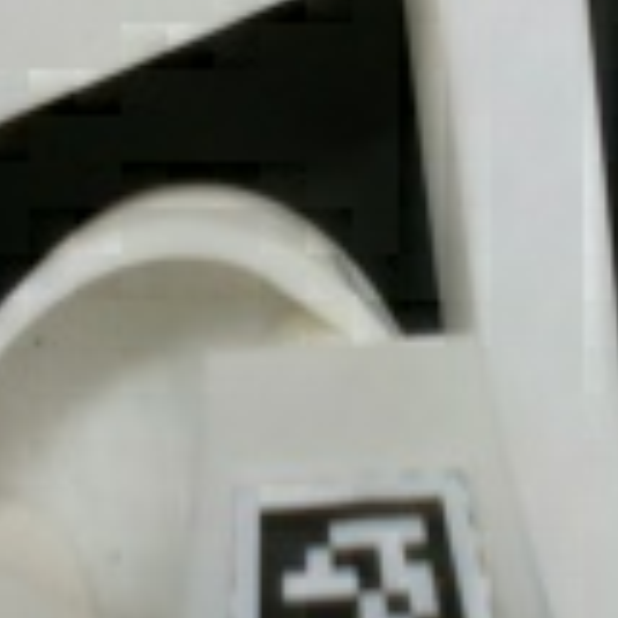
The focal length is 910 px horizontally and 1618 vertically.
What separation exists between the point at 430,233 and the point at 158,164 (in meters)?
0.05

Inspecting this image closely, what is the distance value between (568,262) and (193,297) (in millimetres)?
55

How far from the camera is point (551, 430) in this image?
13.5 cm

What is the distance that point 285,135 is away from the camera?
0.16 metres

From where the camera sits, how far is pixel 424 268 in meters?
0.16

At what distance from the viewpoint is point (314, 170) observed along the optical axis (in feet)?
0.51

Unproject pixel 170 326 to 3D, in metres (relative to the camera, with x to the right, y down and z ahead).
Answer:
(-0.020, 0.001, 0.130)

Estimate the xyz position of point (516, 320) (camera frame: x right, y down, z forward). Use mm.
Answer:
(31, 1, 134)

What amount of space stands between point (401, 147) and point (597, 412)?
0.04 m

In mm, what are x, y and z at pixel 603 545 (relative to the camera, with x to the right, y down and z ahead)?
(44, 20, 137)

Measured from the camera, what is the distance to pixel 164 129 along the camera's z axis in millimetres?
154

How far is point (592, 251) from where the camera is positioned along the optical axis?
0.13m

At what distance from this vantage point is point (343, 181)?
0.16m

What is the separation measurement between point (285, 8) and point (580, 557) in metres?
0.07

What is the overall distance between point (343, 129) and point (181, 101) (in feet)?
0.09

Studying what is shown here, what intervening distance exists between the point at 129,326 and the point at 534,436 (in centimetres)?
6.0

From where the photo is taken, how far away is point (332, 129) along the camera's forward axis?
0.512ft

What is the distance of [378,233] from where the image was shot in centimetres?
15.8
